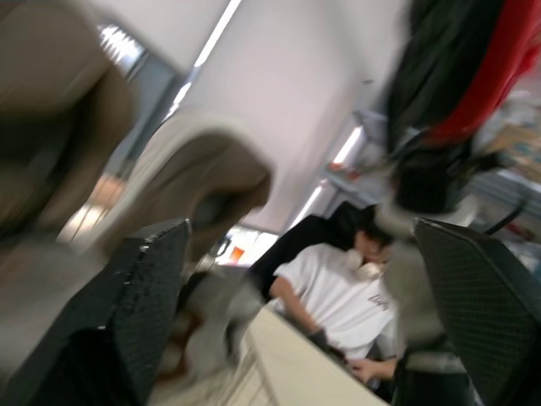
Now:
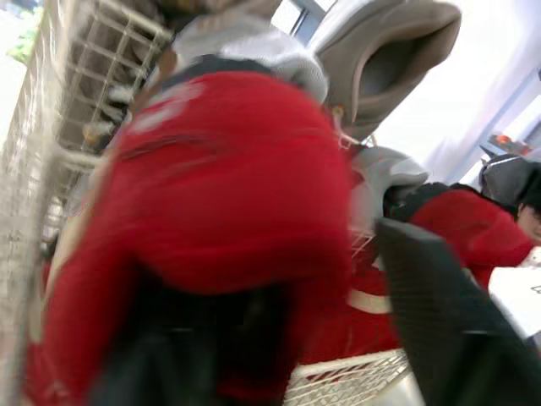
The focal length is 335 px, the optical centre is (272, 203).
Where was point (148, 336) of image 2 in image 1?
on the gripper
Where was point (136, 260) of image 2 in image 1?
on the gripper
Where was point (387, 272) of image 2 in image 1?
on the gripper
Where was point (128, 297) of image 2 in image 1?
out of view
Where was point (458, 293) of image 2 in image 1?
on the gripper
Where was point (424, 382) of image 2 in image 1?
on the gripper
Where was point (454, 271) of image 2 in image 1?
on the gripper
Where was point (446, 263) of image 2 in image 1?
on the gripper
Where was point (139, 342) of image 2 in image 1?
on the gripper
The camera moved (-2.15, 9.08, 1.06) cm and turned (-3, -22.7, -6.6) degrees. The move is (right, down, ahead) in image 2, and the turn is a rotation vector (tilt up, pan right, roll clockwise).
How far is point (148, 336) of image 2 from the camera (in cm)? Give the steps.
Same point in image 1: it moves with the camera, so can't triangulate
Depth ~ 5.6 cm
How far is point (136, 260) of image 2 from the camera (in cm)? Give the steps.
Same point in image 1: it moves with the camera, so can't triangulate
Depth ~ 5.5 cm
